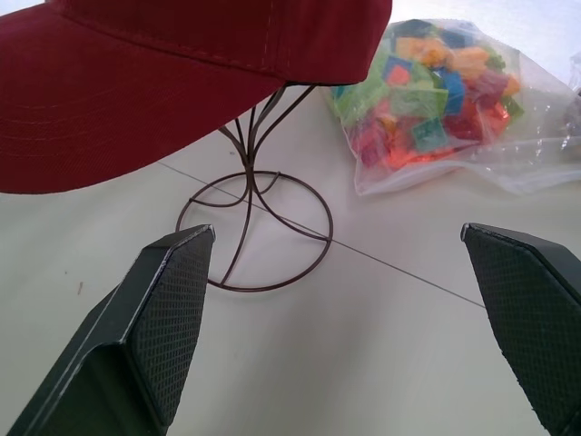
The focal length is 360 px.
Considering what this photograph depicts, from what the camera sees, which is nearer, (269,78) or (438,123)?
(269,78)

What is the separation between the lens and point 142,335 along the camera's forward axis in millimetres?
61

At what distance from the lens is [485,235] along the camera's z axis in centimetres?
9.1

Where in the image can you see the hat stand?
[253,195]

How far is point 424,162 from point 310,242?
16.4 centimetres

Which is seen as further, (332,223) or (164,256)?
(332,223)

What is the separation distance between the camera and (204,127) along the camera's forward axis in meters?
0.148

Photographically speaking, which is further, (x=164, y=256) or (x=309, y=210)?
(x=309, y=210)

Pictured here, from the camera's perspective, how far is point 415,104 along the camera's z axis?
0.422m

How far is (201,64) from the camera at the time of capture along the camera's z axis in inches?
5.94

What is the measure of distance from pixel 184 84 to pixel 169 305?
0.356ft

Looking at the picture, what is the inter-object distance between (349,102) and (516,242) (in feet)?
1.271

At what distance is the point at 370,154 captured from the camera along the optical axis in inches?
15.91

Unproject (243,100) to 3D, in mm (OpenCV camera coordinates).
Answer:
(-18, -50, 152)

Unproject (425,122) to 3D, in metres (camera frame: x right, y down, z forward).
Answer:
(0.164, -0.112, 0.416)

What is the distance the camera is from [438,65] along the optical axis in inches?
17.51

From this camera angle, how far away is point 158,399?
0.213ft

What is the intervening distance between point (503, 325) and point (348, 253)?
0.277 metres
